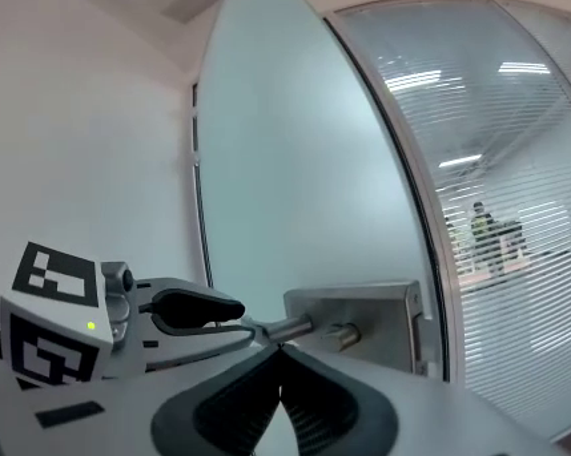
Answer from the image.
**Question:** The spot at pixel [344, 160] is it farther from camera than the spot at pixel [410, 245]?
a) No
b) Yes
**Answer:** b) Yes

**Question:** If you measured from the camera, would the spot at pixel [344, 216] or the spot at pixel [236, 231] be closer?
a) the spot at pixel [236, 231]
b) the spot at pixel [344, 216]
**Answer:** b) the spot at pixel [344, 216]

**Question:** Need depth of the spot at pixel [101, 246] from the camera.
a) 50.2 cm
b) 177.5 cm
c) 94.4 cm
**Answer:** a) 50.2 cm

**Question:** Range to the spot at pixel [313, 176]?
a) 159.8 cm
b) 76.1 cm
**Answer:** b) 76.1 cm

**Question:** In this picture, how far from the camera is the spot at pixel [144, 221]?
a) 44.6 cm
b) 29.5 cm
c) 67.4 cm
**Answer:** c) 67.4 cm

**Question:** how far between the spot at pixel [236, 231] and the spot at pixel [344, 160]
a) 53.1 cm
b) 129.7 cm
c) 202.7 cm
d) 83.0 cm
**Answer:** a) 53.1 cm

**Question:** Roughly how far is the spot at pixel [144, 221] from the spot at pixel [313, 176] in the actual scene?
a) 67.1 cm
b) 41.7 cm
**Answer:** a) 67.1 cm

